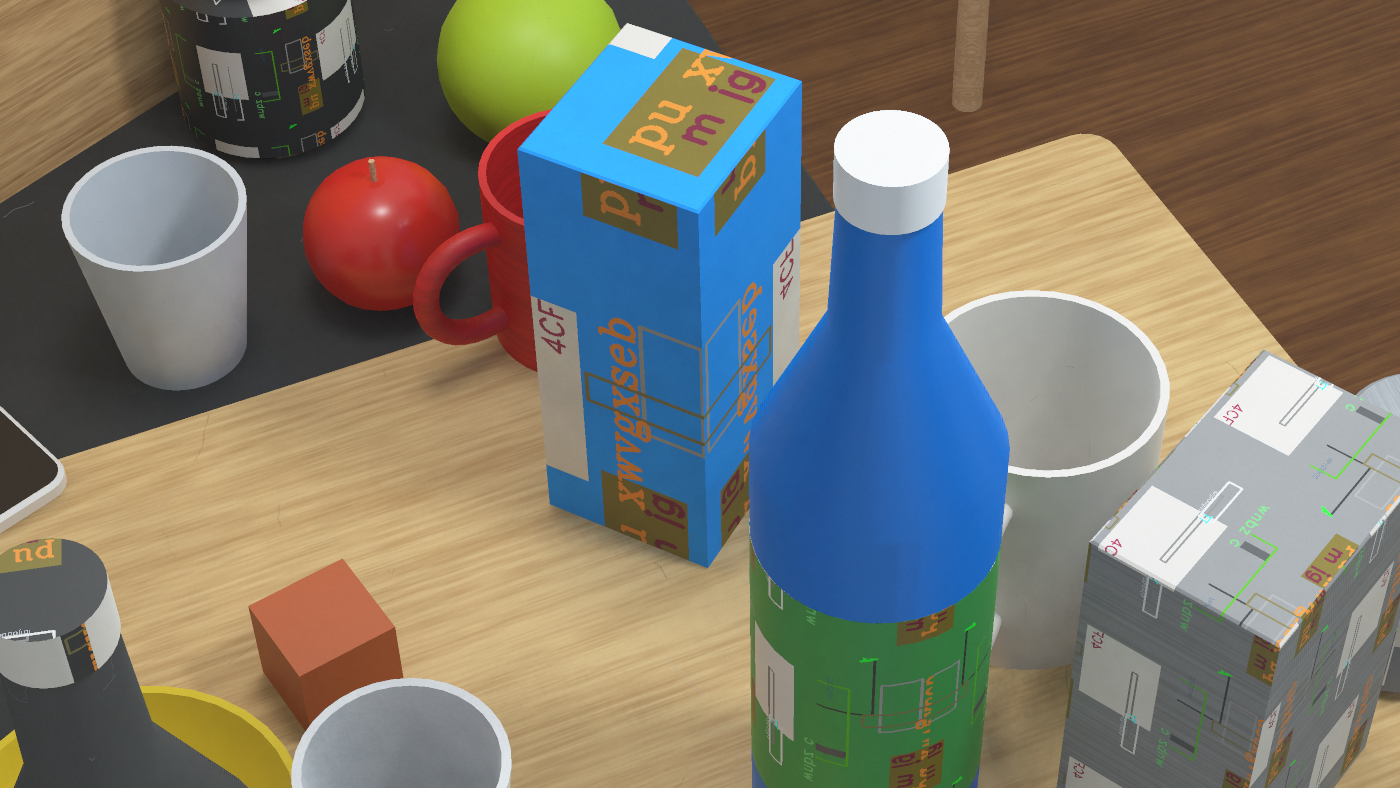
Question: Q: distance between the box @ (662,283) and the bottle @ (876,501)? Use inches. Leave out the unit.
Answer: 6.6

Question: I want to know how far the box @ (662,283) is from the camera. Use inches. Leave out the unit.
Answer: 35.4

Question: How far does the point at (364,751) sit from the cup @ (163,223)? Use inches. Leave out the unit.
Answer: 11.7

